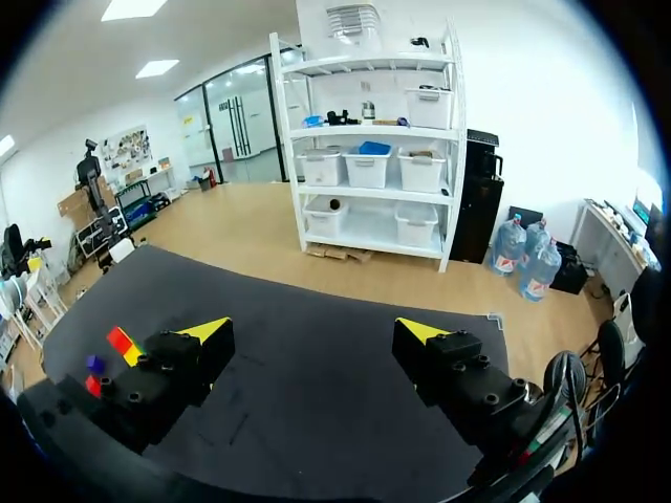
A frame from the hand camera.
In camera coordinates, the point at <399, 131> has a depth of 1.101 m.
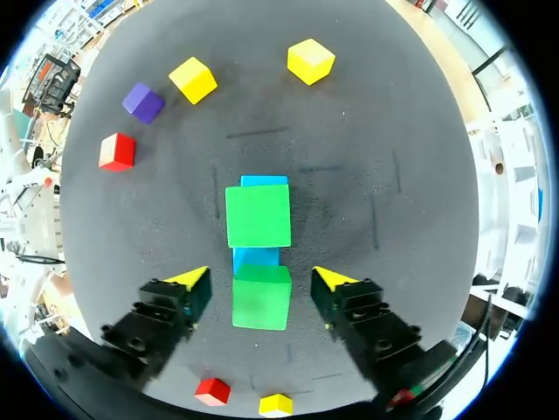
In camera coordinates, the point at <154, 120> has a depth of 0.154 m.
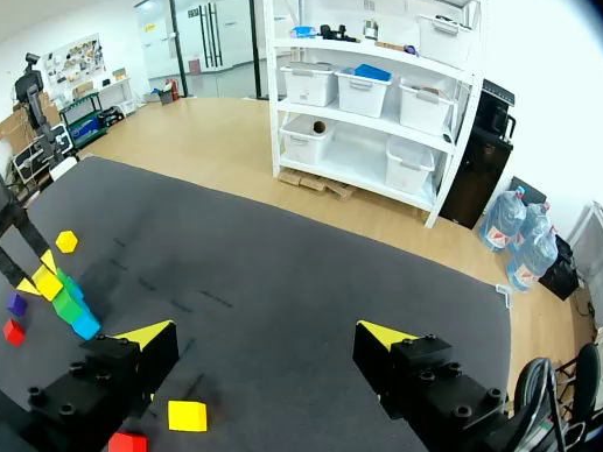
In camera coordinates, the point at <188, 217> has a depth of 0.378 m.
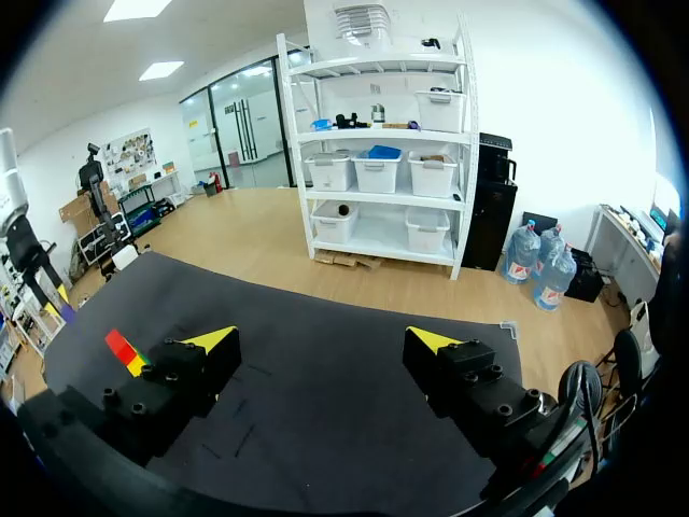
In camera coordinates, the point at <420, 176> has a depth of 1.228 m.
